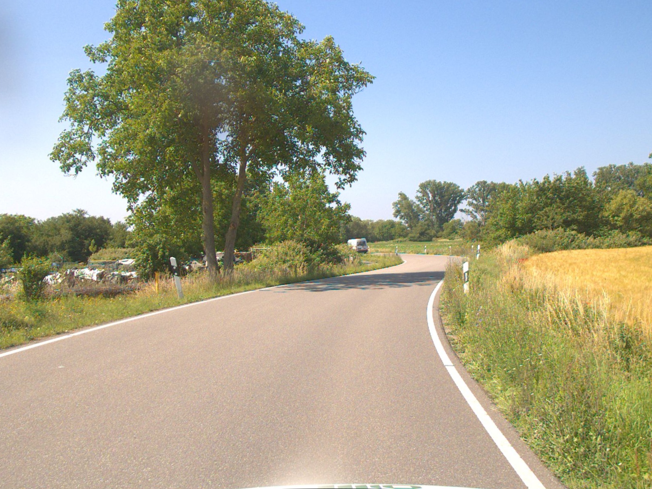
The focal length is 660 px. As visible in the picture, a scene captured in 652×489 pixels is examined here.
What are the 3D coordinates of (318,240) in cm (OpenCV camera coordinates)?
(-62, -28, 5208)

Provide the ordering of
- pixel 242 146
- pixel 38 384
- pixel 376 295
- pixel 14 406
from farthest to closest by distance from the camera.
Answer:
pixel 242 146 → pixel 376 295 → pixel 38 384 → pixel 14 406

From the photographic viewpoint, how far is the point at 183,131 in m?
25.5

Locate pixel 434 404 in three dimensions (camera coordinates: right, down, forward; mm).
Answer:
(1073, 1511, 6508)

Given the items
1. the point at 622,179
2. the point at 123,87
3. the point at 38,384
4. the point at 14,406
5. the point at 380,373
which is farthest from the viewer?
the point at 622,179

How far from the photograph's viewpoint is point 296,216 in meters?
55.2

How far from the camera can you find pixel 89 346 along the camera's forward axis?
30.1 feet

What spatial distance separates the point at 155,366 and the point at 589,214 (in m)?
59.0

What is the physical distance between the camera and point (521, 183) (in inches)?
2403

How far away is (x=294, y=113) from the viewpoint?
86.8ft

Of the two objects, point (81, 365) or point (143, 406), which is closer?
point (143, 406)

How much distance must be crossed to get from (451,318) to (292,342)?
13.1 feet

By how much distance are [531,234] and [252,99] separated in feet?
112

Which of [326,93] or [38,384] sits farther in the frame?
[326,93]

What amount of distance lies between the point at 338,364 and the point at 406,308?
710cm

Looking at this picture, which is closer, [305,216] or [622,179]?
[305,216]

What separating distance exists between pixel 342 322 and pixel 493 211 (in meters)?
57.7

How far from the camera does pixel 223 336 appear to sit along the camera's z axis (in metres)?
10.6

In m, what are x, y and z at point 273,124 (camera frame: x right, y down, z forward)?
(-2.16, -4.68, 27.00)

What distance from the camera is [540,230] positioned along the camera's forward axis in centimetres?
5298

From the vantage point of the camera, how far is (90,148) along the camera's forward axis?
26.0 meters

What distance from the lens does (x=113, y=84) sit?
24.6m

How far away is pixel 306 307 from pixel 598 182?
56871 millimetres
